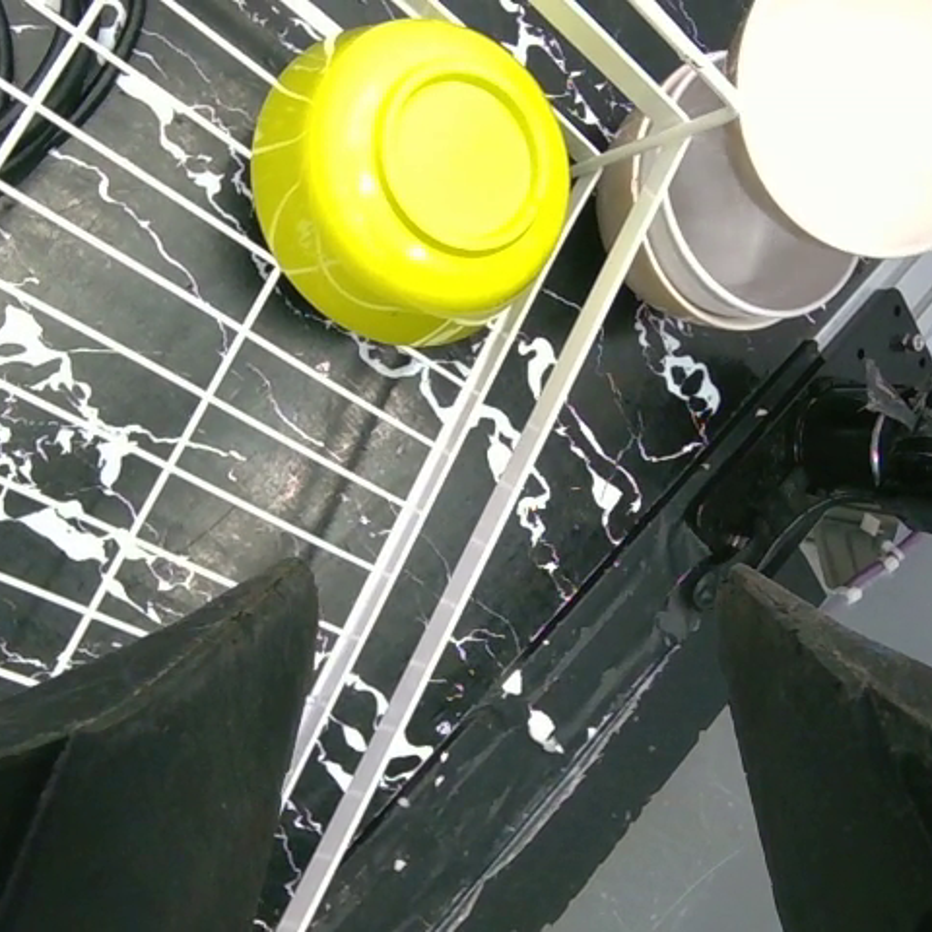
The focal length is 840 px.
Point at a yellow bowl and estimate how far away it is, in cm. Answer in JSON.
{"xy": [406, 154], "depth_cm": 25.7}
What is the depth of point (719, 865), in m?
0.484
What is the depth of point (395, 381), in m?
0.359
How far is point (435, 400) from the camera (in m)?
0.370
